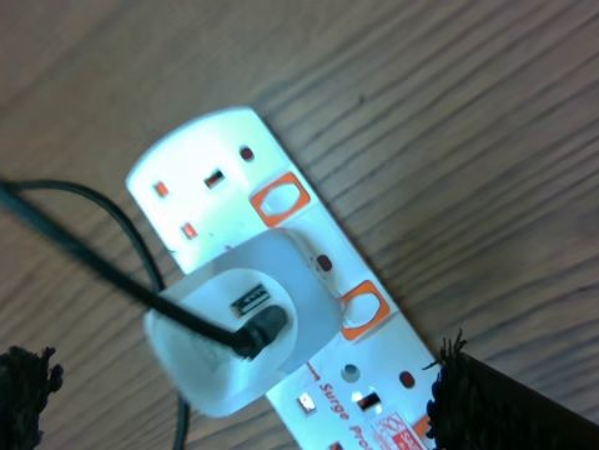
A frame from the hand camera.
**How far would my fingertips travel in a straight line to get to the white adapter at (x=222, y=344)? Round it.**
About 1 centimeter from the white adapter at (x=222, y=344).

